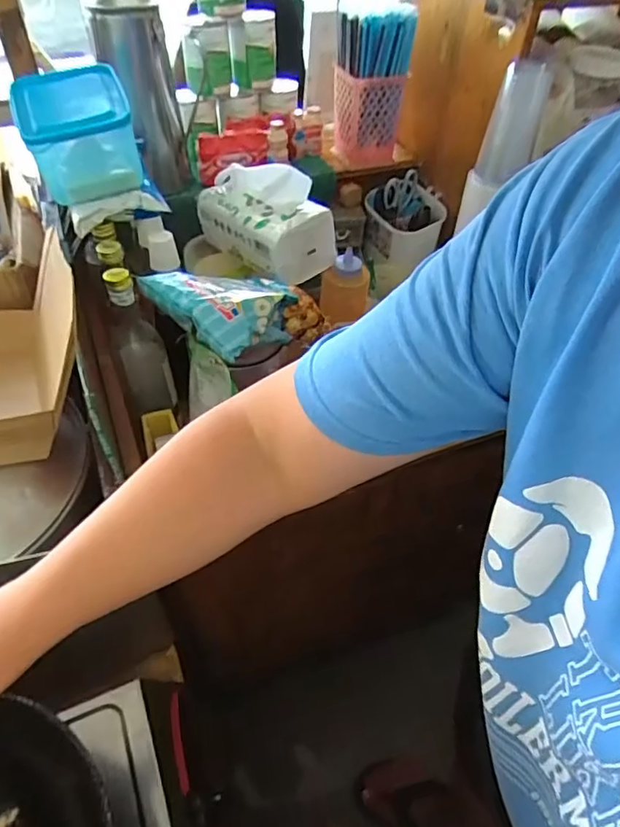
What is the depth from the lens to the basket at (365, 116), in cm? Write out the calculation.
Edges: (369, 78), (369, 167)
Real span parallel to the image plane: about 15.7 cm
Span in pixels = 167 - 78 = 89 px
Focal length: about 540 px
Distance = focal length * real span / span in pixels = 540 * 15.7 / 89 = 95.3 cm
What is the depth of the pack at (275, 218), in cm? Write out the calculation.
Edges: (199, 222), (334, 222)
Real span parallel to the image plane: about 19.1 cm
Span in pixels = 334 - 199 = 135 px
Distance = focal length * real span / span in pixels = 540 * 19.1 / 135 = 76.4 cm
